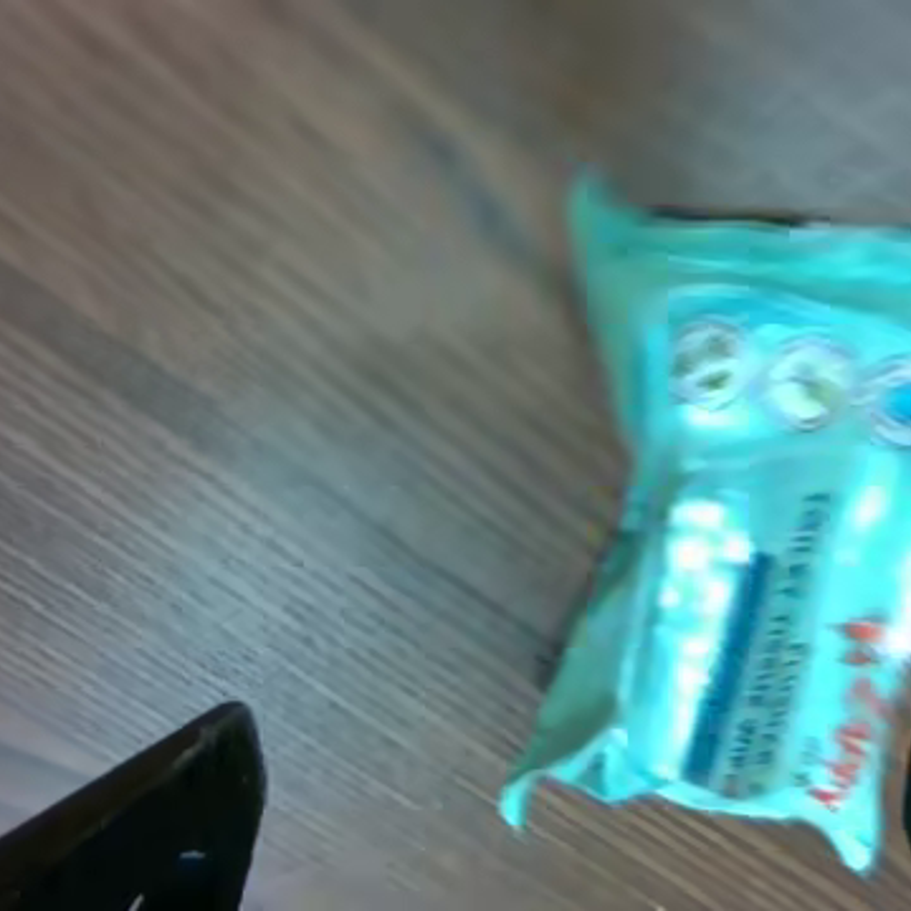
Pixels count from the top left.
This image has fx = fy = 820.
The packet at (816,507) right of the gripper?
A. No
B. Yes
B

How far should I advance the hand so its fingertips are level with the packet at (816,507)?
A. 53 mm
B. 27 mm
A

